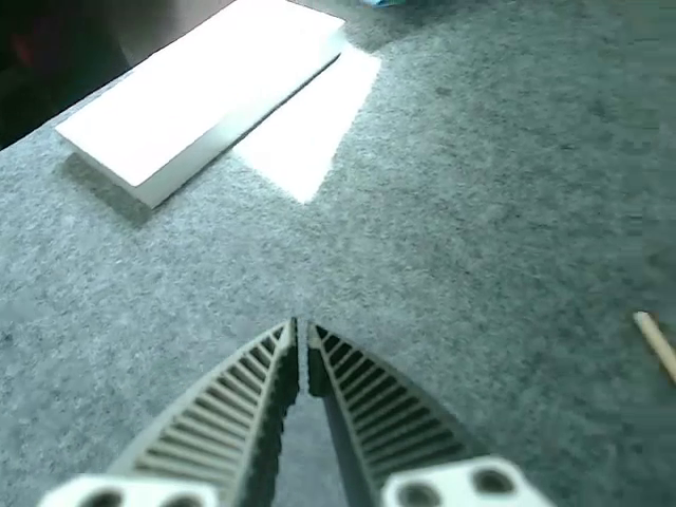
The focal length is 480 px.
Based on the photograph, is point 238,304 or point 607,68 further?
point 607,68

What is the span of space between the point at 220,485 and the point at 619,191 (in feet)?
0.826

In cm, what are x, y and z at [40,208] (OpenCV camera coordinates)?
(-19.3, -3.0, 31.3)

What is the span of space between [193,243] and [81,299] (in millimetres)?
67

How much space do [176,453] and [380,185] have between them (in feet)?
0.708

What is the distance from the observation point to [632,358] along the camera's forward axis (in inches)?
7.99

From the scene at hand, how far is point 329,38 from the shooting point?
347 mm

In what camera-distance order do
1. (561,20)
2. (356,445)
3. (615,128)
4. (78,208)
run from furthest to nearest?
(561,20)
(78,208)
(615,128)
(356,445)

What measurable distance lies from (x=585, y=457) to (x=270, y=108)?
273 millimetres

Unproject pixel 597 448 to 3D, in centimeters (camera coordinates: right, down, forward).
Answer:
(10.2, 7.5, 18.6)

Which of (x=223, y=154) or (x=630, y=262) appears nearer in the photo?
(x=630, y=262)

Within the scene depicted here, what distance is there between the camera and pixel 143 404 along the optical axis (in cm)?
22.5

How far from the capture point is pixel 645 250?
0.230m

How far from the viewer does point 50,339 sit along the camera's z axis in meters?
0.254

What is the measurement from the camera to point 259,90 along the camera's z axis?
32.2 cm

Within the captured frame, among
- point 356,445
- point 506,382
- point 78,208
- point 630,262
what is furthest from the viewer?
point 78,208

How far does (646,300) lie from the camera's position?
21.6 centimetres

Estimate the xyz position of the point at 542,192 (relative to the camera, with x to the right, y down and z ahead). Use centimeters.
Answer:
(11.2, -3.4, 26.0)

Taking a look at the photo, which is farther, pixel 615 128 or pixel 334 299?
pixel 615 128

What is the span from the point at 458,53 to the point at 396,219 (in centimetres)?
15.4

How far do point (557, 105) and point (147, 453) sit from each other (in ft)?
0.985

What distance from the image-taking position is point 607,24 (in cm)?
33.3

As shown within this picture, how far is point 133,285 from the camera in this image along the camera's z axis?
266 mm
